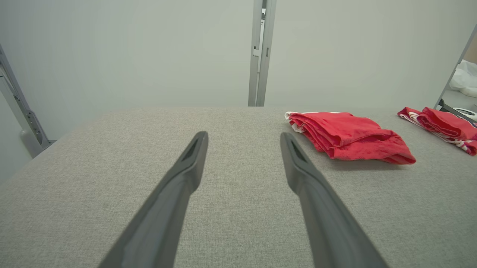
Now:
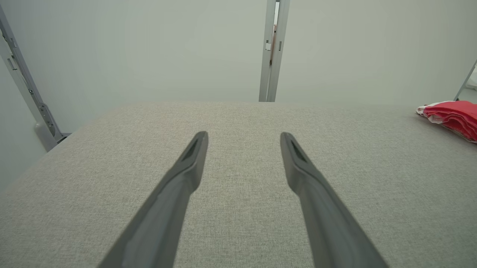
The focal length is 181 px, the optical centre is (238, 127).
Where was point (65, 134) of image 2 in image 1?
[51, 142]
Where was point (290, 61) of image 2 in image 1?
[277, 67]
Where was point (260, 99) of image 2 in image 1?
[249, 104]
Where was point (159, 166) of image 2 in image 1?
[141, 172]
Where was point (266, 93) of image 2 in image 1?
[255, 98]
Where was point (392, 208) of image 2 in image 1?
[367, 207]
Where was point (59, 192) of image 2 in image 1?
[41, 199]
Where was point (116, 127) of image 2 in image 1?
[101, 134]
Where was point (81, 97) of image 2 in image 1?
[69, 104]
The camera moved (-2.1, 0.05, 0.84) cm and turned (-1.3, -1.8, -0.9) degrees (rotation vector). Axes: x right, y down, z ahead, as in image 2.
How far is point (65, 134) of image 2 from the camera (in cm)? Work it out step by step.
Same point in image 1: (51, 142)
Lens distortion: too large to triangulate
Depth ≈ 89.6 cm
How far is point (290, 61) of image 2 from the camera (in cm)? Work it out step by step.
Same point in image 1: (277, 67)
Lens distortion: small
With the camera's turn undone = (277, 67) rotated by (1.3, 1.8, 0.9) degrees = (284, 63)
Parallax in x = 284 - 290 = -6 px, too small to triangulate
Depth ≈ 76.3 cm
